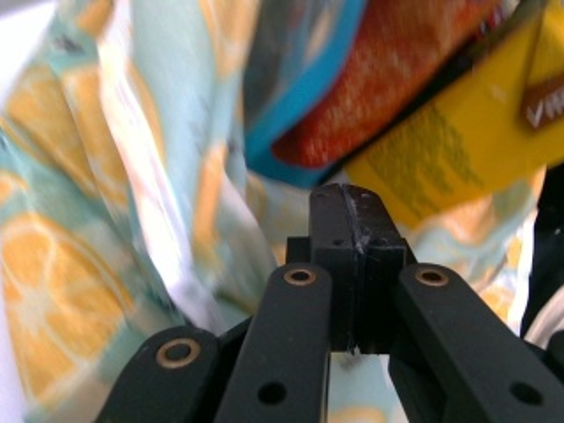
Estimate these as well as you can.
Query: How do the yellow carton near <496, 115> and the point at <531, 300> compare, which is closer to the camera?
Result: yellow carton near <496, 115>
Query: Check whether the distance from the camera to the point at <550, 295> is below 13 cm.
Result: No
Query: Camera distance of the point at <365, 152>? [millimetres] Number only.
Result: 150
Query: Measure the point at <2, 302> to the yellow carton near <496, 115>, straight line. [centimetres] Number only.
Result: 15.1
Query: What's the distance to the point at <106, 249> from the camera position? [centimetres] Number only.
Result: 11.4
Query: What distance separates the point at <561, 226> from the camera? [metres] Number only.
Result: 0.462
